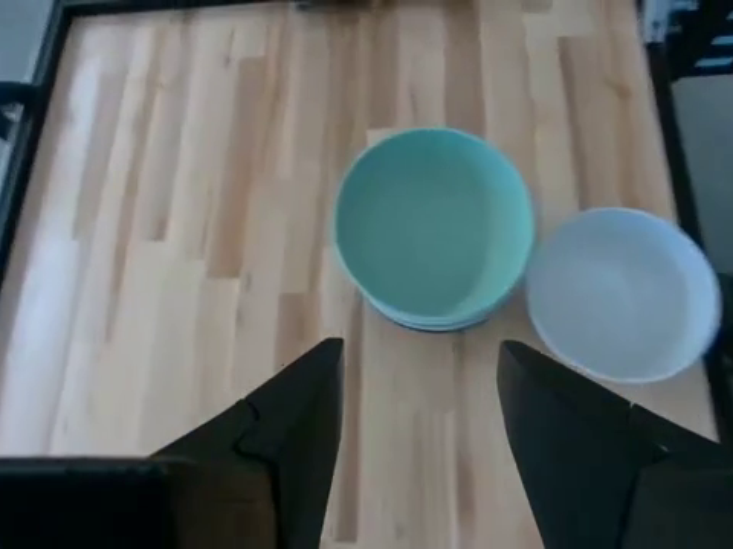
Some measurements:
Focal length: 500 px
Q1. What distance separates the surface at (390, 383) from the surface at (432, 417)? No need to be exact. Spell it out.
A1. Two inches.

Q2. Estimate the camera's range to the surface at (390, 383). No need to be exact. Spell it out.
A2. Nineteen inches.

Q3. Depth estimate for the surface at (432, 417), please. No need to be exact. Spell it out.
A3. Eighteen inches.

